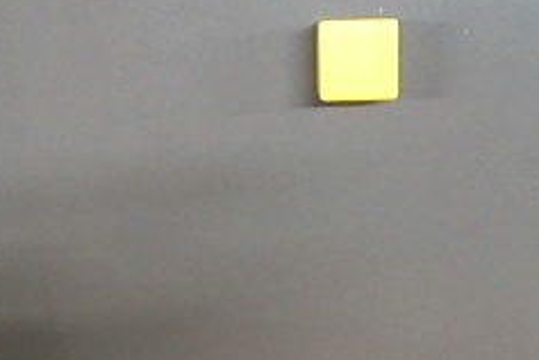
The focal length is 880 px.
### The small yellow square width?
Best guess: 5.3 cm.

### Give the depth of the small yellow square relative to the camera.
I'd say 57.6 cm.

